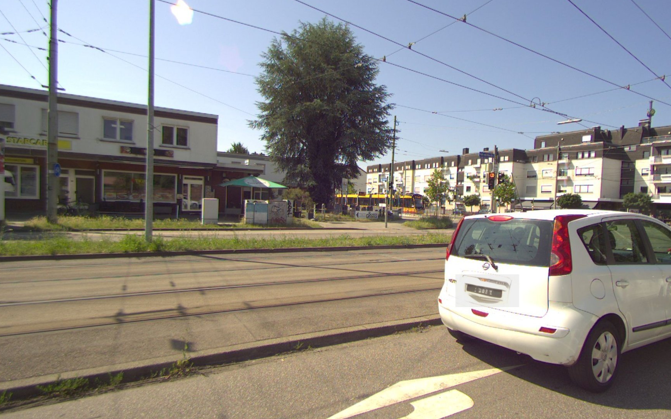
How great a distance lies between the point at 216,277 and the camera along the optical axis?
7230mm

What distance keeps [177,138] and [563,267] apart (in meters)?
30.7

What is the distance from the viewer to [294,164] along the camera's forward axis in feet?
120

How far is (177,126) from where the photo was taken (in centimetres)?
2939

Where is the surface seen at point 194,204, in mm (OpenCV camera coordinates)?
(-11993, -374, 32931)

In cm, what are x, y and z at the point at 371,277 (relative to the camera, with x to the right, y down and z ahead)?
(73, 133, 765)

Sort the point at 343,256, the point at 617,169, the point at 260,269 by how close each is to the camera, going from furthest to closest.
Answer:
the point at 617,169 > the point at 343,256 > the point at 260,269

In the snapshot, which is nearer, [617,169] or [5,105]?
[5,105]

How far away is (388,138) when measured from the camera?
134 feet

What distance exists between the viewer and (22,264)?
7854 mm

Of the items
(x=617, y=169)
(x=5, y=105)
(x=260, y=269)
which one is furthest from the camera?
(x=617, y=169)

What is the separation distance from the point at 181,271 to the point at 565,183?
71734mm

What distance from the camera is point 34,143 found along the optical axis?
22398mm

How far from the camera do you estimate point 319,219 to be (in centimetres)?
2688

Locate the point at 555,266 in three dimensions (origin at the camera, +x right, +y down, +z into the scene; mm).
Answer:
(1863, 469, 3147)

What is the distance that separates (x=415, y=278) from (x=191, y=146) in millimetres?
22572

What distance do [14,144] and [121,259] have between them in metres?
19.2

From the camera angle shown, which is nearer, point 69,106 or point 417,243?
point 417,243

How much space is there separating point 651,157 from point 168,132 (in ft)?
221

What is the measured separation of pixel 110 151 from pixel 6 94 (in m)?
5.51

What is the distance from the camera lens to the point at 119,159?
85.7ft

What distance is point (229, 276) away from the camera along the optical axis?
7246 millimetres

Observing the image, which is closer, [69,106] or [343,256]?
[343,256]
